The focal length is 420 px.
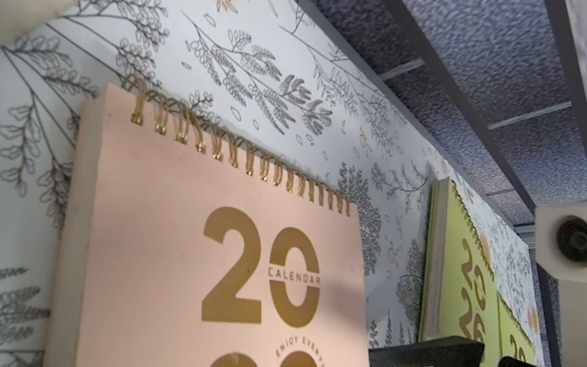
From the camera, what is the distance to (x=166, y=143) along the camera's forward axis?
4.86 inches

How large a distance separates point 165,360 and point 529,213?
30.00 inches

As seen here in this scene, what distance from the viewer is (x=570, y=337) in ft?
0.684

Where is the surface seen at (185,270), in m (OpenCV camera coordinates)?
(-0.032, 0.024, 0.119)

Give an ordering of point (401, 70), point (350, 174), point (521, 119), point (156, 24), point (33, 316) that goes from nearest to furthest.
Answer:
point (33, 316), point (156, 24), point (350, 174), point (401, 70), point (521, 119)

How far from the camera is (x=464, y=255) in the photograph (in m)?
0.382

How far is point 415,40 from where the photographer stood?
350 millimetres

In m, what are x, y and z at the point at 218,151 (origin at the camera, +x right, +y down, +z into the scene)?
(-0.026, -0.010, 0.142)

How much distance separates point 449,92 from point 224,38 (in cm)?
29.3

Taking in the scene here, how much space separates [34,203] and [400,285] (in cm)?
24.2

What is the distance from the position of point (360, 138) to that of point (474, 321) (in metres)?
0.191

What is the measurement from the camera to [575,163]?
22.55 inches

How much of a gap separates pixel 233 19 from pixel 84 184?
11.1 centimetres

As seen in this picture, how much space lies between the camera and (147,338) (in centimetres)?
10.5

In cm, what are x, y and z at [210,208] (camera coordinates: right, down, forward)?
(-2.7, 0.8, 13.3)

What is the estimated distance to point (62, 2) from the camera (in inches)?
4.42

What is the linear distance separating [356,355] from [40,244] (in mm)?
142

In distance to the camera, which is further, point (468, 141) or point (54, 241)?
point (468, 141)

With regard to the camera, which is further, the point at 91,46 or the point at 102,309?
the point at 91,46

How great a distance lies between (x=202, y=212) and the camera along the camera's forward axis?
13.0 centimetres

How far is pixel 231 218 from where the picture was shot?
5.55 inches

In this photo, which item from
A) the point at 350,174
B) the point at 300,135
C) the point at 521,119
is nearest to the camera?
the point at 300,135

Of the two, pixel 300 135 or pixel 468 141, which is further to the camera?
pixel 468 141
